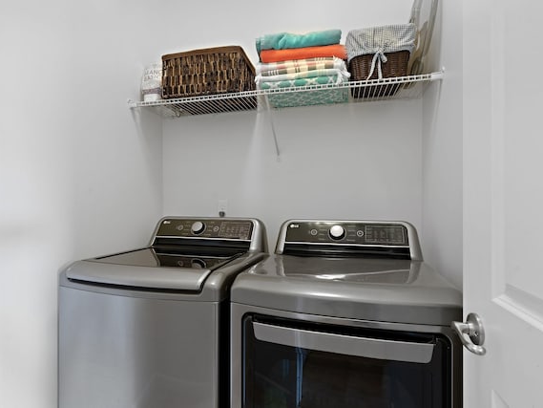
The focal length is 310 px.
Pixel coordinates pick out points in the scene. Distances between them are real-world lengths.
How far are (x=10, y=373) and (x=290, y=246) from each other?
109cm

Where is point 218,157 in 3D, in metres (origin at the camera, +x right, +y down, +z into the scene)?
(-0.32, -0.28, 1.84)

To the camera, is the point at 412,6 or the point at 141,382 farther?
the point at 412,6

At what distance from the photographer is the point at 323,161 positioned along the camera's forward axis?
66.1 inches

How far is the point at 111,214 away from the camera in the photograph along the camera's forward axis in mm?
1451

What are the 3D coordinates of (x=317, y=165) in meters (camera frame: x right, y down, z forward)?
(0.25, -0.21, 1.69)

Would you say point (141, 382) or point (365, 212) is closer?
point (141, 382)

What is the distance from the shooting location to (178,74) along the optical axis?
1.51 metres

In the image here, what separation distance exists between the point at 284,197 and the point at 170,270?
87cm

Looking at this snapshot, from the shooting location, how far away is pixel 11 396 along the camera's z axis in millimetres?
1020

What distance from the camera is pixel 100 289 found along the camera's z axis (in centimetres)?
105

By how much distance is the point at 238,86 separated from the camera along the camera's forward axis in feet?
4.78

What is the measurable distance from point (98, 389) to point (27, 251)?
0.54m

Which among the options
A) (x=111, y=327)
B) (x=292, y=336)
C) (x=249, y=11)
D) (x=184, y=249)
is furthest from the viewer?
(x=249, y=11)

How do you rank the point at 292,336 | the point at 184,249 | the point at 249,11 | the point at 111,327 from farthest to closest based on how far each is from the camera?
the point at 249,11 → the point at 184,249 → the point at 111,327 → the point at 292,336

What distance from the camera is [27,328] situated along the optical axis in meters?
1.07

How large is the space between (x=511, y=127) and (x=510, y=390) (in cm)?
44

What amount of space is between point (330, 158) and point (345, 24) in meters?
0.70

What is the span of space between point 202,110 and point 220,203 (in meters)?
0.54

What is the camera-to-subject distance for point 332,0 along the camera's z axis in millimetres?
1634

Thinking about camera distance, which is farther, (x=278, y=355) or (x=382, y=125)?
(x=382, y=125)

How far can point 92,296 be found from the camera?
1.06m

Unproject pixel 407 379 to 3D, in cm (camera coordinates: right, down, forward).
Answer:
(35, 45, 79)
